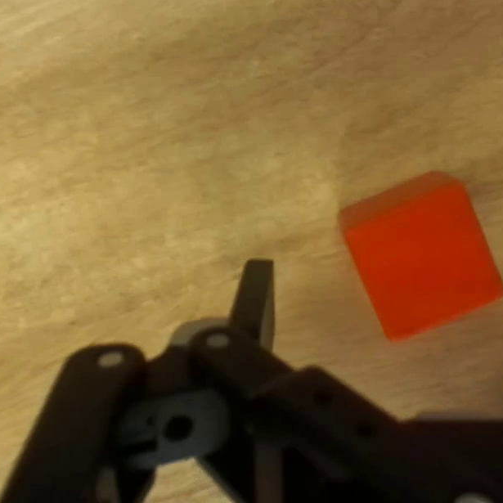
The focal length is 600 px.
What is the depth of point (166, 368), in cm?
11.4
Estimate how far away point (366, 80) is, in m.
0.170
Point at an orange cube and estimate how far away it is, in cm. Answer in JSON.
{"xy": [425, 265], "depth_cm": 14.9}
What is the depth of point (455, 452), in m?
0.084
